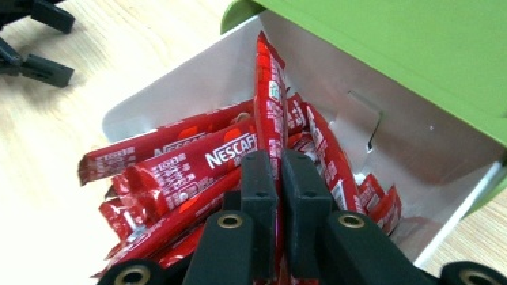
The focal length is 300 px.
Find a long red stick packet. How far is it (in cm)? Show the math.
Position in the image: (165, 179)
Edges: (178, 148), (205, 188)
Apparent size = sqrt((205 - 178)^2 + (188 - 148)^2) = 48 px
Physical size: about 2.3 cm
Distance from the camera = focal length * physical size / apparent size = 300 * 2.3 / 48 = 14.4 cm
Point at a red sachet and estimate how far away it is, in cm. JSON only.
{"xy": [337, 174], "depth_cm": 13.4}
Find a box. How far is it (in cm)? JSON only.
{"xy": [438, 145], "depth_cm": 15.7}
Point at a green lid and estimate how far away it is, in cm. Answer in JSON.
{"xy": [449, 46], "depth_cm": 13.1}
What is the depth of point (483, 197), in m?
0.100
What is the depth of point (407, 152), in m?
0.179
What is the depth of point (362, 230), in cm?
6.8
